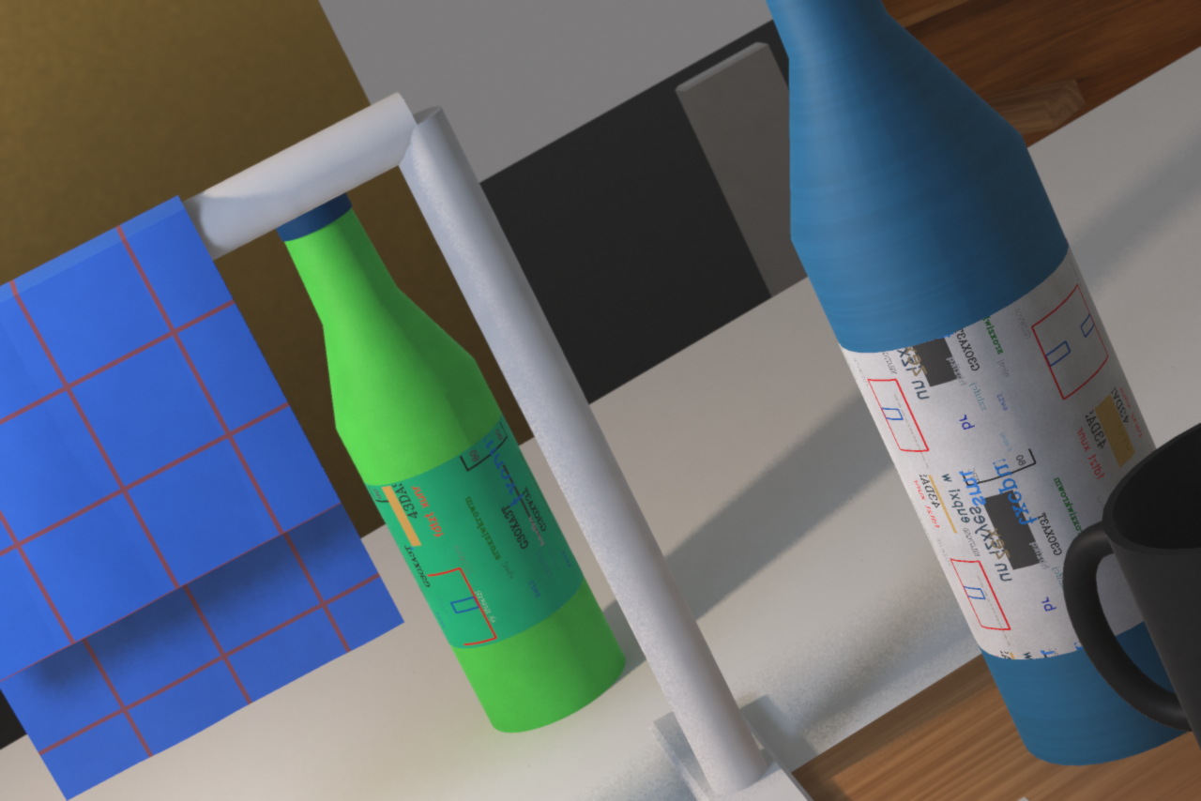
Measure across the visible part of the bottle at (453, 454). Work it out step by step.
Actual size ≈ 5.9 cm
Edge pixels: (372, 497), (508, 427)
Apparent size = √((508 − 372)² + (497 − 427)²) = 153 px
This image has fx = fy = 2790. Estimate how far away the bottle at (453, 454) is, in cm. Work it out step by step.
Distance = focal length × actual size ÷ apparent size = 2790 × 5.9 ÷ 153 = 107.6 cm
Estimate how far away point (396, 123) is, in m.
0.862
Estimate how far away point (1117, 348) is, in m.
1.187
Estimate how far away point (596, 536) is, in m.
0.907
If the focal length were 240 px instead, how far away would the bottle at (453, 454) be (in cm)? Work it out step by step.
Distance = focal length × actual size ÷ apparent size = 240 × 5.9 ÷ 153 = 9.3 cm
